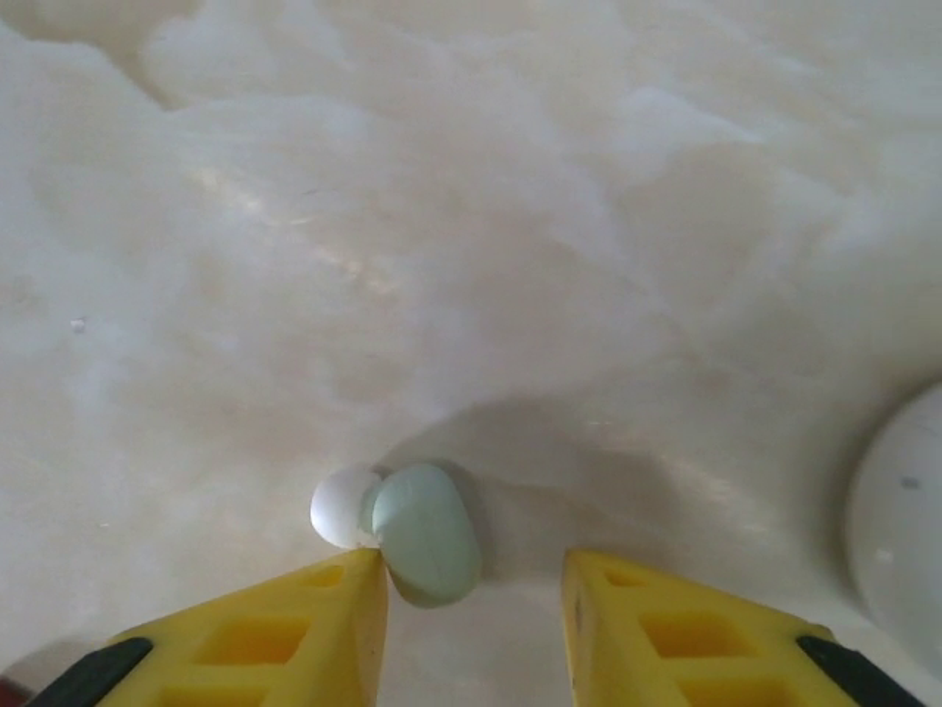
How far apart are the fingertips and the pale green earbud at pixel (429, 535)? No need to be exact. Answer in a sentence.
The fingertips are 1 centimeter from the pale green earbud at pixel (429, 535).

